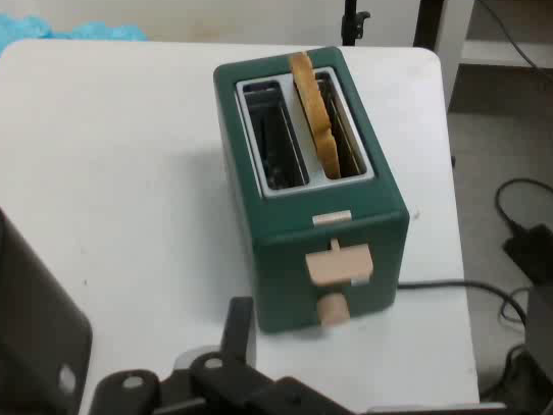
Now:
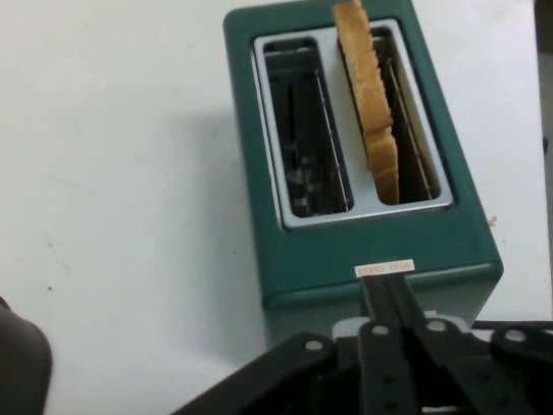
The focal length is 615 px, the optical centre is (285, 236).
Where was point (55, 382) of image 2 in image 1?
[93, 346]
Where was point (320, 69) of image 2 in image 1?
[283, 102]
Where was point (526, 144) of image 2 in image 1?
[439, 160]
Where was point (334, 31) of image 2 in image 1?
[290, 75]
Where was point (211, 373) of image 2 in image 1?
[213, 332]
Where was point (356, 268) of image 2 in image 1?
[313, 217]
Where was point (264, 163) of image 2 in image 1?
[248, 159]
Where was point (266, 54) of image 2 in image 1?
[245, 93]
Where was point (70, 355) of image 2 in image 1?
[104, 326]
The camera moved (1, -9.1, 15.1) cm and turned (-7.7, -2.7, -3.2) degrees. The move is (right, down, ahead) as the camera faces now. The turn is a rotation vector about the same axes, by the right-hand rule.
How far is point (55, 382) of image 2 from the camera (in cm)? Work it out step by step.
Same point in image 1: (93, 346)
Lens distortion: small
Corrected for the turn = (93, 346) rotated by (7.7, 2.7, 3.2) degrees = (123, 252)
Shift in y = 252 - 382 = -130 px
Pixels from centre = 252 - 236 = 16 px
Depth = (focal length * move down - pixels from centre * move ahead) / shift = (615 * (-9.1) - 16 * 15.1) / (-130) = (-5596.5 - 241.6) / (-130) = -5838.1 / (-130) = 44.9 cm
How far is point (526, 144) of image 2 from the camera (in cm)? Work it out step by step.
Same point in image 1: (439, 160)
Lens distortion: small
Corrected for the turn = (439, 160) rotated by (7.7, 2.7, 3.2) degrees = (481, 83)
Shift in y = 83 - 144 = -61 px
Pixels from centre = 83 - 236 = -153 px
Depth = (focal length * move down - pixels from centre * move ahead) / shift = (615 * (-9.1) - (-153) * 15.1) / (-61) = (-5596.5 - (-2310.3)) / (-61) = -3286.2 / (-61) = 53.9 cm
